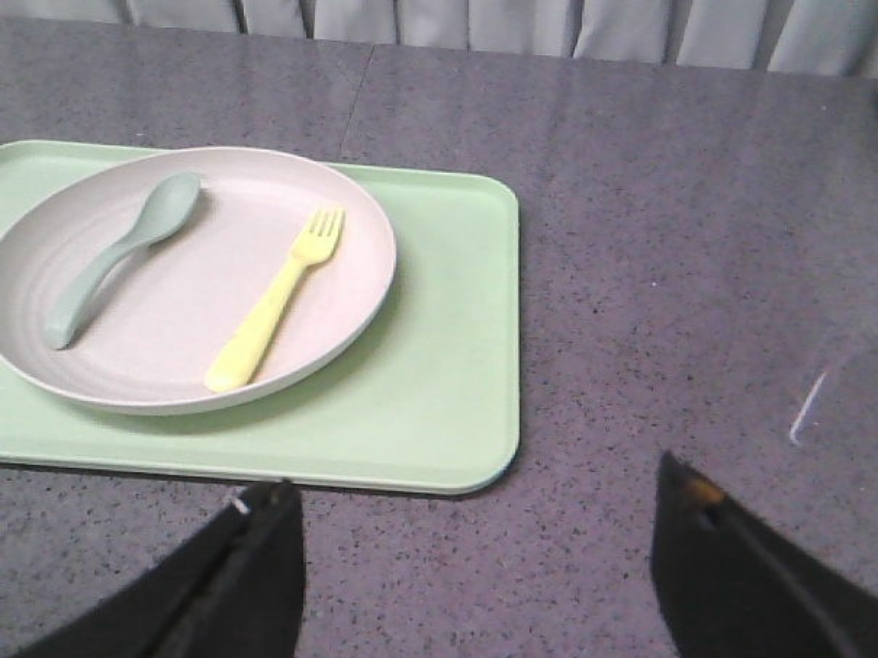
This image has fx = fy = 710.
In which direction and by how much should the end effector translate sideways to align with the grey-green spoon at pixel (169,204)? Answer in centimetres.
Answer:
left by 19.1
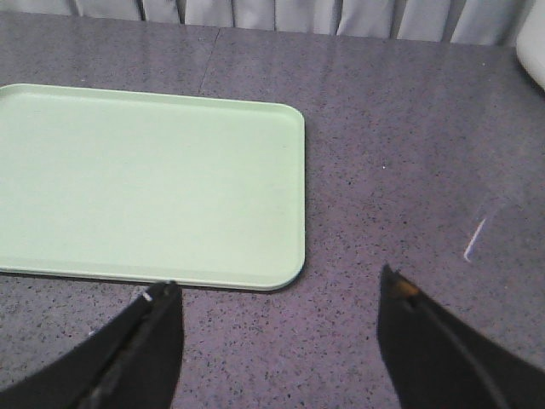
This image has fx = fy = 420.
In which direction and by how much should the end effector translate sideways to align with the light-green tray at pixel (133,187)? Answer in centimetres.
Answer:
left by 13.8
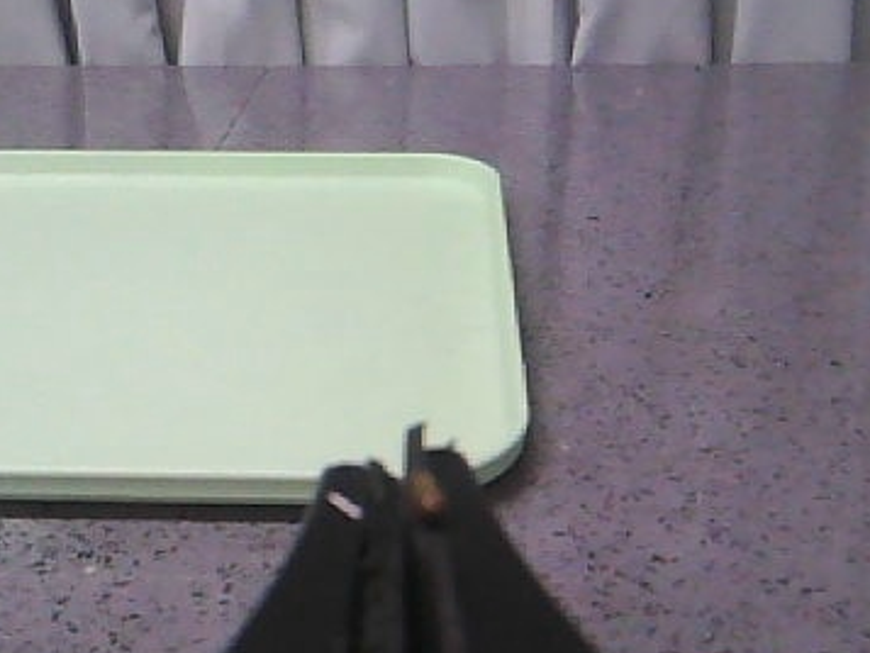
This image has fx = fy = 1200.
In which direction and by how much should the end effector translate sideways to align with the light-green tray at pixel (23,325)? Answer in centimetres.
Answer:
left by 12.1
